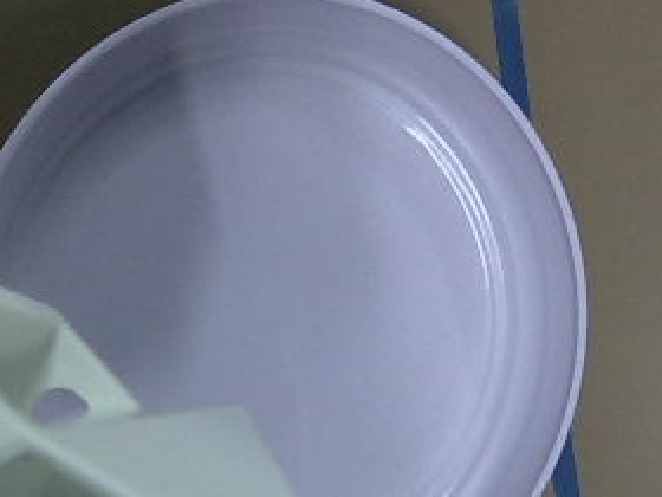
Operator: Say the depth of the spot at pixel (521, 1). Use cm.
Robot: 37.7
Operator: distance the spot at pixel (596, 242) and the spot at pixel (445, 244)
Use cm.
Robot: 6.4
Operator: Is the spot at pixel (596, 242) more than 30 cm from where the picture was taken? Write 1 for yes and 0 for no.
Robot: 1
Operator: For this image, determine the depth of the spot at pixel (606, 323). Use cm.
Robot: 39.4
